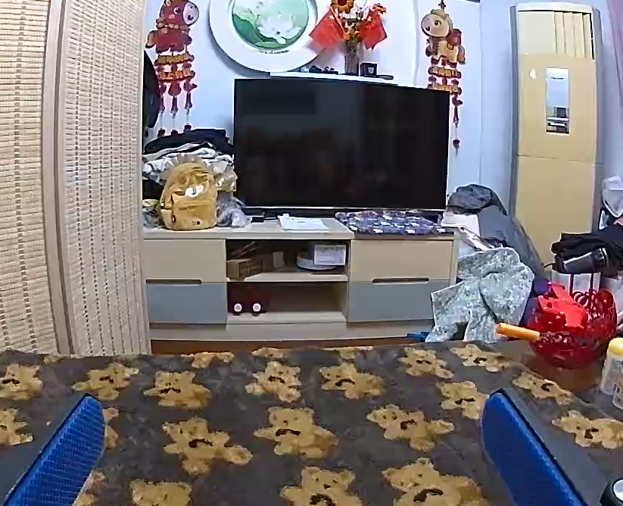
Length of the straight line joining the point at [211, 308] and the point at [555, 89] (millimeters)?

1945 mm

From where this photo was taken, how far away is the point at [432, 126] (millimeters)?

2277 mm

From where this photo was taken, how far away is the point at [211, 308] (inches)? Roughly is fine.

75 in

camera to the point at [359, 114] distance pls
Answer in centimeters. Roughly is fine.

222 cm

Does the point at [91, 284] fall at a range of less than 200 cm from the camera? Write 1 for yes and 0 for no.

1

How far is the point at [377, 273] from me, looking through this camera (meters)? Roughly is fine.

1.96 m

